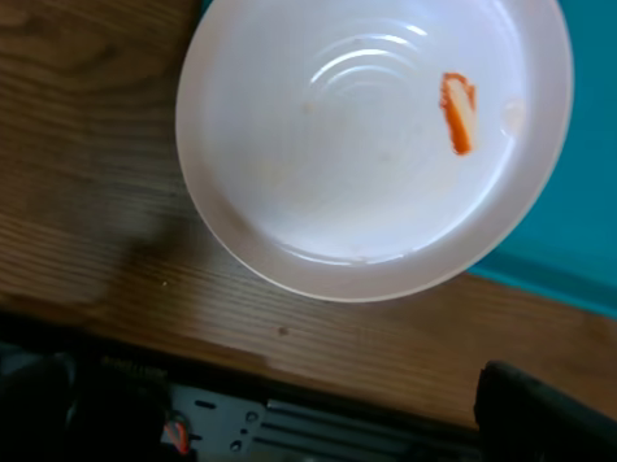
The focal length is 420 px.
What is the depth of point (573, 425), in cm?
6.6
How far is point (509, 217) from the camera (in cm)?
22.2
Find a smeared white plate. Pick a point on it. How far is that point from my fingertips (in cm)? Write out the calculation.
Where the fingertips would meet: pixel (269, 379), depth ≈ 9.5 cm
Smeared white plate: pixel (361, 149), depth ≈ 21.8 cm
Forward = object depth - fingertip depth = 21.8 - 9.5 = 12.3 cm
Right of the fingertips ≈ 4.6 cm
Down from the fingertips ≈ -7.5 cm
Straight-line distance = sqrt(forward^2 + right^2 + down^2) = sqrt(12.3^2 + 4.6^2 + (-7.5)^2) = 15.1 cm
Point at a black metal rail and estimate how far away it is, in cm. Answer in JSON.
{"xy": [244, 417], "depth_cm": 31.5}
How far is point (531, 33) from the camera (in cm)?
19.1
